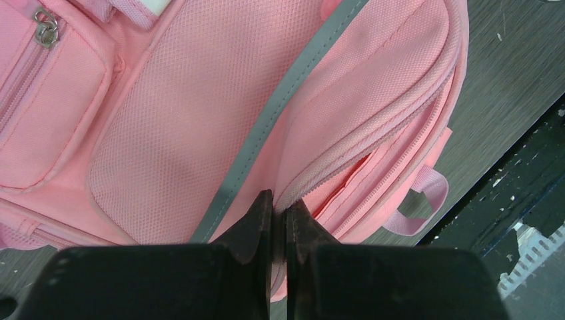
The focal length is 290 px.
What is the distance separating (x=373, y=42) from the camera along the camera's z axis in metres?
0.14

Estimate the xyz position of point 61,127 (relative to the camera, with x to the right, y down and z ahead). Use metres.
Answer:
(-0.124, -0.018, 0.159)

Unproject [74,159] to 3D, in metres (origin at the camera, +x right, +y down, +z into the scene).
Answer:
(-0.130, -0.001, 0.178)

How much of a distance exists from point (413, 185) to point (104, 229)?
255mm

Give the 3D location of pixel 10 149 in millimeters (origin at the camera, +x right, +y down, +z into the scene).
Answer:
(-151, -6, 158)

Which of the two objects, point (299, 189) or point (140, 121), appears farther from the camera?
point (140, 121)

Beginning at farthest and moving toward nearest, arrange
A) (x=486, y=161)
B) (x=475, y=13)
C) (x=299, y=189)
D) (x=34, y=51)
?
(x=486, y=161), (x=475, y=13), (x=34, y=51), (x=299, y=189)

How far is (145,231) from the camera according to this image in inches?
7.43

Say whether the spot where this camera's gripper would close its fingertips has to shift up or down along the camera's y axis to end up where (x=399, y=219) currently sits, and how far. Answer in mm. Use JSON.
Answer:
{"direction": "down", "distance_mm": 42}

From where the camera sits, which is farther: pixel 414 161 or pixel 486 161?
pixel 486 161

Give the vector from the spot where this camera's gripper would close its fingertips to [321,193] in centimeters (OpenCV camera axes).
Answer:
(2.8, 0.3, 3.4)

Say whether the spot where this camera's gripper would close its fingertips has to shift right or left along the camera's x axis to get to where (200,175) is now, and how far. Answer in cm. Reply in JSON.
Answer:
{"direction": "left", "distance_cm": 4.9}

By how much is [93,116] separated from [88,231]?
0.274 feet

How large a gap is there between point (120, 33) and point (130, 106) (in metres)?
0.04

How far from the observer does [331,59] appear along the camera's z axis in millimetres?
154

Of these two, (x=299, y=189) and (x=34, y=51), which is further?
(x=34, y=51)

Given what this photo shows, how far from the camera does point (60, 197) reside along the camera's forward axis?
0.19 metres

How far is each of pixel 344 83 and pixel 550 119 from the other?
11.92 inches

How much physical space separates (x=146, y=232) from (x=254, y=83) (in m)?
0.12

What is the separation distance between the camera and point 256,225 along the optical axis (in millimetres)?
95

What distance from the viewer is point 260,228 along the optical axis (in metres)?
0.09

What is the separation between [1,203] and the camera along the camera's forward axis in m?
0.18

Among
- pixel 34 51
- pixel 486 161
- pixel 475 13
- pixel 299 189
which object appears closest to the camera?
pixel 299 189

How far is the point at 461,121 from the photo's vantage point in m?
0.30

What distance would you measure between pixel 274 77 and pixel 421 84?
0.08 metres

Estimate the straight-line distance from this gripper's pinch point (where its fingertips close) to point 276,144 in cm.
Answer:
3.8

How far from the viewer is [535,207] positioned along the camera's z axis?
322 mm
